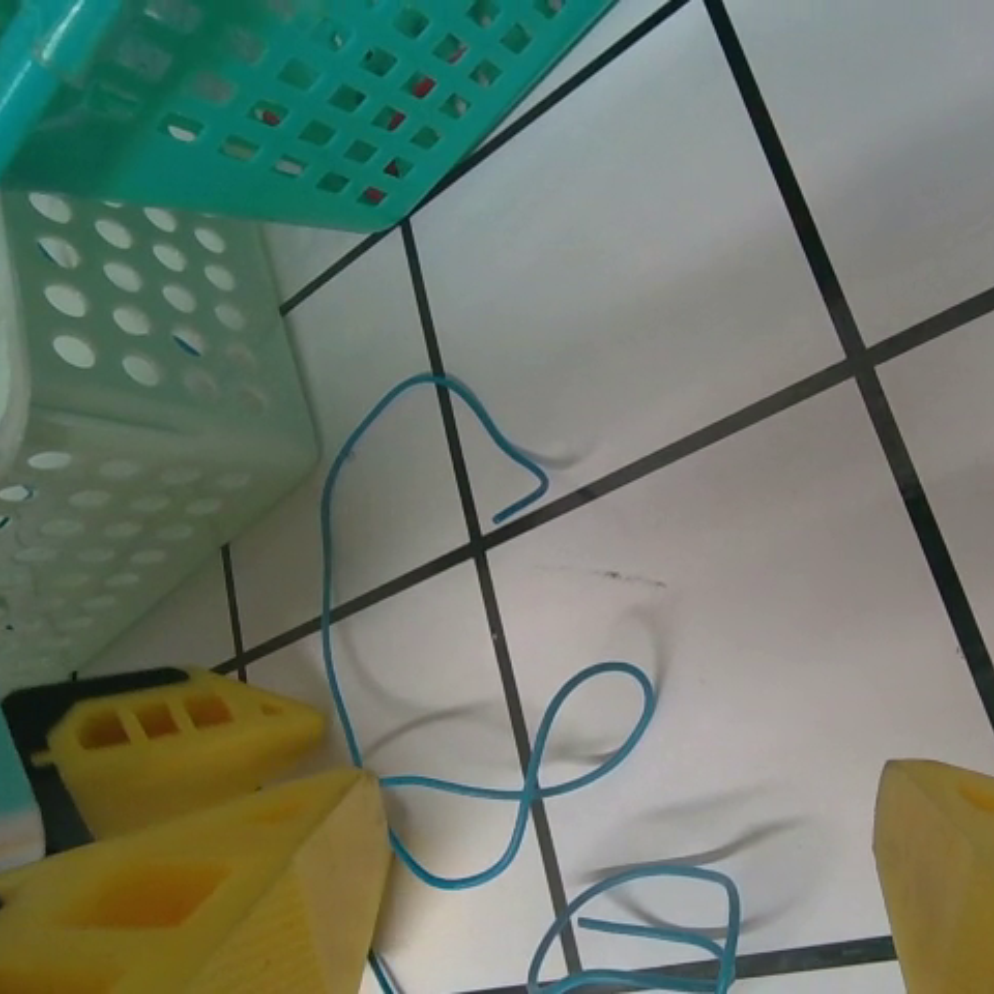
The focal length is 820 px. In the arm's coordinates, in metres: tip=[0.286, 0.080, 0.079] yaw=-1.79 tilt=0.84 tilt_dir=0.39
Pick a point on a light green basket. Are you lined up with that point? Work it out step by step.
Light green basket: pixel (148, 419)
Going straight down, the gripper lands at: (831, 751)
Gap right in the image: about -0.134 m
Gap up in the image: about 0.075 m
Image right, in the arm's axes = (cos(yaw), sin(yaw)) = (cos(-1.79), sin(-1.79)) = (-0.217, -0.976)
Image up, in the arm's axes = (-sin(yaw), cos(yaw)) = (0.976, -0.217)
Move = gap right * image right + gap up * image up = -0.134 * (-0.217, -0.976) + 0.075 * (0.976, -0.217) = (0.102, 0.115) m
New position = tip + move = (0.286, 0.080) + (0.102, 0.115) = (0.388, 0.195) m
Length of the move = sqrt(0.102^2 + 0.115^2) = 0.154 m
Lined up (within 0.02 m)? 0.154 >= 0.02, so no
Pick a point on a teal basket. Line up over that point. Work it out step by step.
Teal basket: pixel (305, 112)
Going straight down, the gripper lands at: (831, 751)
Gap right in the image: about -0.082 m
Gap up in the image: about 0.131 m
Image right, in the arm's axes = (cos(yaw), sin(yaw)) = (cos(-1.79), sin(-1.79)) = (-0.217, -0.976)
Image up, in the arm's axes = (-sin(yaw), cos(yaw)) = (0.976, -0.217)
Move = gap right * image right + gap up * image up = -0.082 * (-0.217, -0.976) + 0.131 * (0.976, -0.217) = (0.146, 0.052) m
New position = tip + move = (0.286, 0.080) + (0.146, 0.052) = (0.432, 0.132) m
Length of the move = sqrt(0.146^2 + 0.052^2) = 0.155 m
Lined up before the move (within 0.02 m)? 0.155 >= 0.02, so no
